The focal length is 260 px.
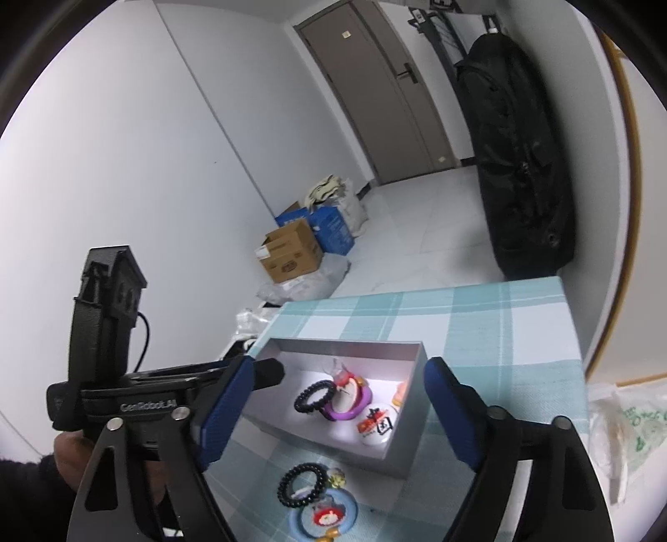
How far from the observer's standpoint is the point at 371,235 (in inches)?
62.50

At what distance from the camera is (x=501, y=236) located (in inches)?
15.31

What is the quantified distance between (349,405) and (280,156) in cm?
164.7

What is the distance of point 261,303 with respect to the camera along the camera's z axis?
4.291 feet

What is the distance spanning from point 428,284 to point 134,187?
1314 mm

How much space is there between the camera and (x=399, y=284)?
108.7 cm

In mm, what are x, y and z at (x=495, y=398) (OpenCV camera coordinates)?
(131, 93, 175)

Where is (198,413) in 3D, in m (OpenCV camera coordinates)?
(-0.046, 0.040, 0.067)

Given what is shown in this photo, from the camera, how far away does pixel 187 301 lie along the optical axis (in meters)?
0.99

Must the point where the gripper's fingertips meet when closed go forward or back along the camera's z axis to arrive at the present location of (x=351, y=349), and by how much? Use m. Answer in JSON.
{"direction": "forward", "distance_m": 0.105}

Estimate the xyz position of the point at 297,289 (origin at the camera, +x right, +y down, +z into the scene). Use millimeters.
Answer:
(-197, 1, 1174)

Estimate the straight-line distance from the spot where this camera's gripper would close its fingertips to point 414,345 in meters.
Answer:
0.09

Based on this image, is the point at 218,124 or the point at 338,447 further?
the point at 218,124

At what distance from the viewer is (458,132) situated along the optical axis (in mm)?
1786

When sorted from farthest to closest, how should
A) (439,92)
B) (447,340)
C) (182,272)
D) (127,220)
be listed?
(439,92) → (182,272) → (127,220) → (447,340)

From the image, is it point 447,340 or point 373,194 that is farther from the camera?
point 373,194

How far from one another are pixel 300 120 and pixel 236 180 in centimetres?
88.5

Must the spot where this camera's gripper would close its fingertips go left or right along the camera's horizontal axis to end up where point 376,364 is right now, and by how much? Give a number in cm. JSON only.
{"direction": "right", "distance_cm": 3.3}

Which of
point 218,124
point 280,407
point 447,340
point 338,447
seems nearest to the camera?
point 338,447

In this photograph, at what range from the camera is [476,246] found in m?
1.04

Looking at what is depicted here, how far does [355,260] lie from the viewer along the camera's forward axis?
1.42 metres

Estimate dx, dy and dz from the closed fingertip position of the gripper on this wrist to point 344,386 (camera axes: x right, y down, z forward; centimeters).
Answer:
(0.4, 6.1, 11.8)

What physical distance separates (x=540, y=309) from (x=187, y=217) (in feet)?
4.07

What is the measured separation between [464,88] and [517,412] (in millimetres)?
442

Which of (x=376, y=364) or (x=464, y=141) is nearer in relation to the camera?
(x=376, y=364)

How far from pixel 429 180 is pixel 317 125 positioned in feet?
3.52

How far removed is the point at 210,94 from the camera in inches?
39.49
